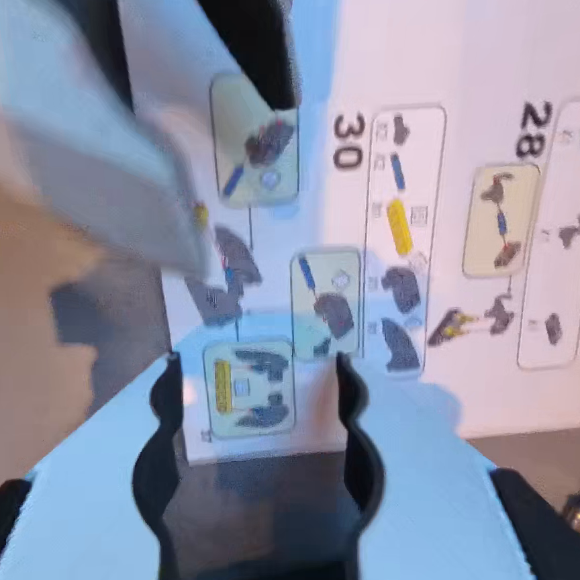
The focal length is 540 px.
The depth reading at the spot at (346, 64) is 14.7 cm.
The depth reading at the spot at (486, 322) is 16.3 cm.
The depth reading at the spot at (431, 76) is 15.0 cm.
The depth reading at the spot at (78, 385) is 15.2 cm.
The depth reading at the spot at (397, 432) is 10.2 cm.
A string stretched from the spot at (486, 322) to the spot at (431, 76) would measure 6.6 cm.
